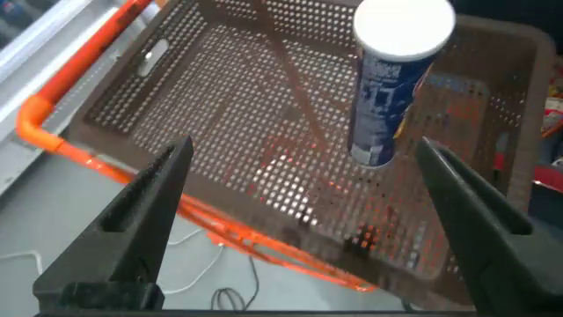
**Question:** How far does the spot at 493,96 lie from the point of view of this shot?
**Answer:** 0.401 metres

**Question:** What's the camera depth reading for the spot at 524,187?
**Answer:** 0.282 metres

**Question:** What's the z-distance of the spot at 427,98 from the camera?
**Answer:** 0.423 metres

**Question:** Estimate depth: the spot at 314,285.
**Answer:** 1.013 metres

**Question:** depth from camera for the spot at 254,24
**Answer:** 0.513 metres

